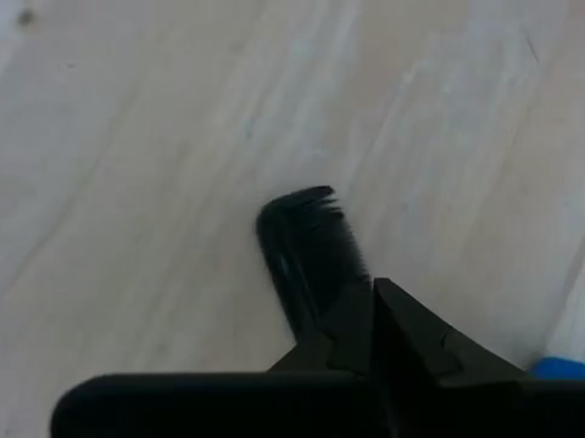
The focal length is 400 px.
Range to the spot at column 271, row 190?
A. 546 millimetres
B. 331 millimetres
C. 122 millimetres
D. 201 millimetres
C
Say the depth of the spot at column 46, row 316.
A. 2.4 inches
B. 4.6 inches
B
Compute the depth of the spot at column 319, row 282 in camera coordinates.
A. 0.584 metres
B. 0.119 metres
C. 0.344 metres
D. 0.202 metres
B
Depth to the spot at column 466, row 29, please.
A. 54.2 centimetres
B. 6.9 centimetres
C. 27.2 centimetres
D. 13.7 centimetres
D
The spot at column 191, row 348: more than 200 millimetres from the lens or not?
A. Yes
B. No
B
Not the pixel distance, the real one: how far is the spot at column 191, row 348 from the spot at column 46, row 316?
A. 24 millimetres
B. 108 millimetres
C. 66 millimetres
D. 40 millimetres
D
